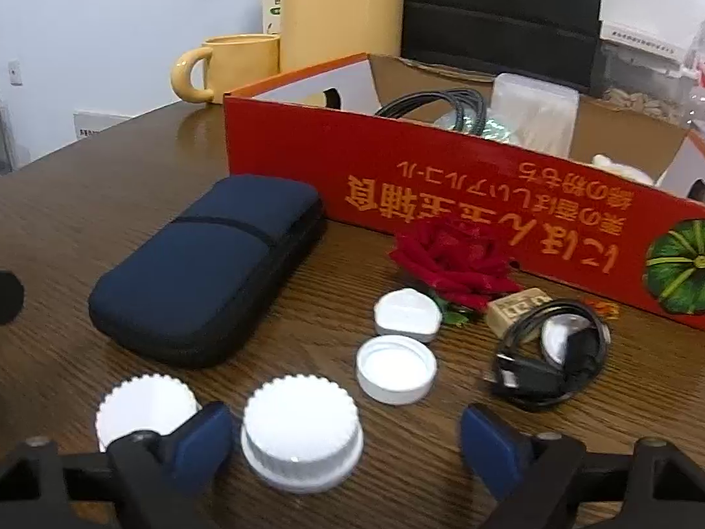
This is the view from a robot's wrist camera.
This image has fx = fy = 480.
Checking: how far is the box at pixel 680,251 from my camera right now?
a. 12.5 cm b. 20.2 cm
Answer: b. 20.2 cm
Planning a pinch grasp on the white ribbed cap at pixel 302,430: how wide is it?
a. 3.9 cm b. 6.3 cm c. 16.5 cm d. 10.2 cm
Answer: a. 3.9 cm
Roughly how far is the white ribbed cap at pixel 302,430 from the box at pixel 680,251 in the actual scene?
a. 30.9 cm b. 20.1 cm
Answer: b. 20.1 cm
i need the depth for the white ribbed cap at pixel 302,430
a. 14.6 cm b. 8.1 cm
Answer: a. 14.6 cm
